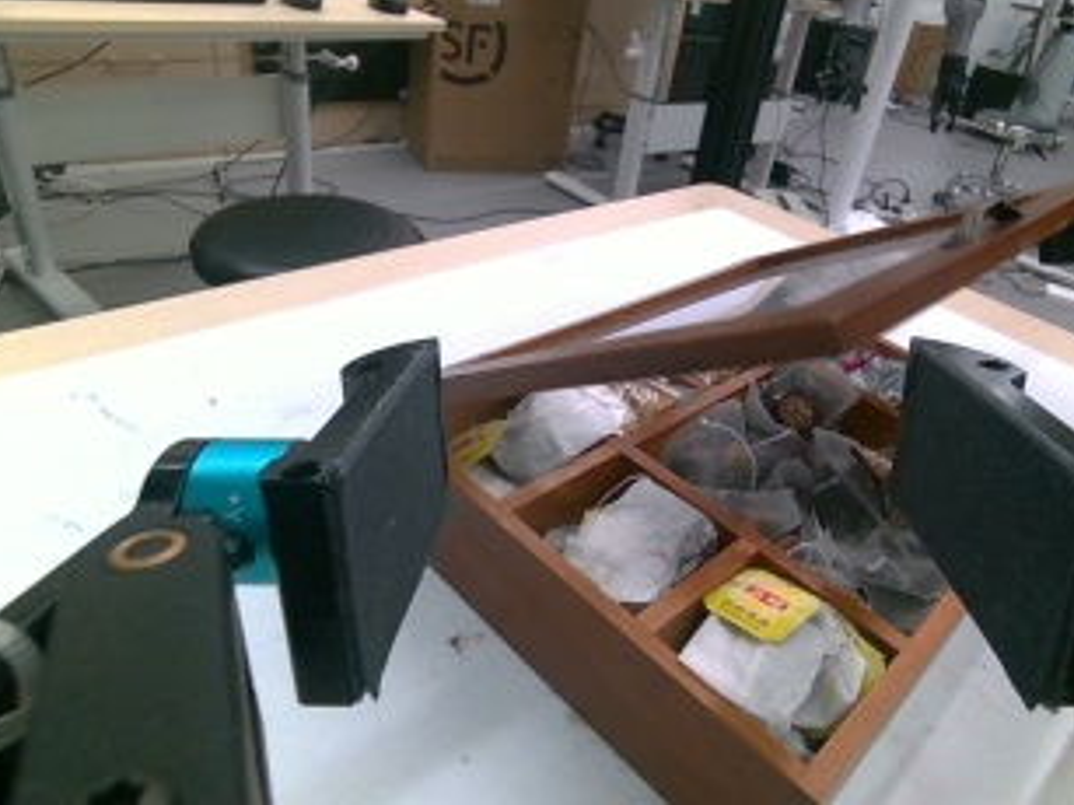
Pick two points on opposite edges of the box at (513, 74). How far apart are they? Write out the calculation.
True size ≈ 56.4 cm
Edge pixels: (415, 61), (574, 82)
Size in pixels = √((574 − 415)² + (82 − 61)²) = 160 px
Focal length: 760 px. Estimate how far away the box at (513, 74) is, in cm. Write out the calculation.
Depth = focal length × true size / size in pixels = 760 × 56.4 / 160 = 267.9 cm
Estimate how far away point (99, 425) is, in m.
0.334
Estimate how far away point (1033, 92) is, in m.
3.889
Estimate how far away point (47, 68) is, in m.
1.901
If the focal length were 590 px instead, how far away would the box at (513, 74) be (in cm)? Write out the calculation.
Depth = focal length × true size / size in pixels = 590 × 56.4 / 160 = 208.0 cm
